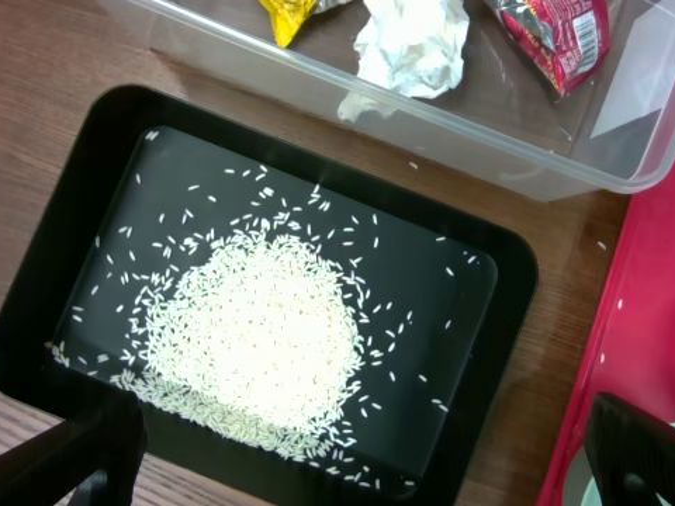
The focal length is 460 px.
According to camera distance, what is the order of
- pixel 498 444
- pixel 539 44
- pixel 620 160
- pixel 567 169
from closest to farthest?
pixel 567 169 → pixel 620 160 → pixel 539 44 → pixel 498 444

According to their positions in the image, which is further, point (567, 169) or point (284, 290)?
point (284, 290)

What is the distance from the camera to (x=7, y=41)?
1.013 ft

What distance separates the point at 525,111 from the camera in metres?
0.29

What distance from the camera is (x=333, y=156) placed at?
0.29m

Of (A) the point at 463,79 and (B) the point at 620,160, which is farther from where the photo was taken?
(A) the point at 463,79

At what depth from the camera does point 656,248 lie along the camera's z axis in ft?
0.92

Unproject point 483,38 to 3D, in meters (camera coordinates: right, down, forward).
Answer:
(0.096, -0.142, 0.294)

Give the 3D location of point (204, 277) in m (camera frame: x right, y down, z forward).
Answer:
(-0.082, 0.015, 0.290)

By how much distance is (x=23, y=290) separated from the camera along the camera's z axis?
0.26m

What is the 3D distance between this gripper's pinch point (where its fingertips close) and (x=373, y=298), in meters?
0.19

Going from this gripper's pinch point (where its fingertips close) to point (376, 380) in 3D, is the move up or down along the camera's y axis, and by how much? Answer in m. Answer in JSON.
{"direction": "down", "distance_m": 0.045}

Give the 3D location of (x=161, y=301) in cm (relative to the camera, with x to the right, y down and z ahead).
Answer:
(-10.9, 3.0, 29.0)

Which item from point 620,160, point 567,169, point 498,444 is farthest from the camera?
point 498,444

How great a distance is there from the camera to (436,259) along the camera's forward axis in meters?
0.29

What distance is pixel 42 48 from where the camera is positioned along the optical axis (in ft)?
1.01

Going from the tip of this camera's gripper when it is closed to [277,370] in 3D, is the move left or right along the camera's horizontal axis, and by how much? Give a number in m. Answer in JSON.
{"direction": "left", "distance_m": 0.042}

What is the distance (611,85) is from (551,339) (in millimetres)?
164

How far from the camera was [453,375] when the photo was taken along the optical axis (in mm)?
282

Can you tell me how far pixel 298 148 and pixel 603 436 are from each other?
223 millimetres

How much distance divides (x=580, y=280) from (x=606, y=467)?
228 millimetres

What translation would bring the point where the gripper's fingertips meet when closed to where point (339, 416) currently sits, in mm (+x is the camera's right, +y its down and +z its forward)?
(-4, 67, 188)

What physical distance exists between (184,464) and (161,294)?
0.10 meters

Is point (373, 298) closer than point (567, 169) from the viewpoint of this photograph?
No

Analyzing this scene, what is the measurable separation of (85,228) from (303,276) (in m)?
0.13

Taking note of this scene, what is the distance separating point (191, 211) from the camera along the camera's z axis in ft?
0.96

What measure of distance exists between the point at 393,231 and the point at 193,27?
0.506 feet
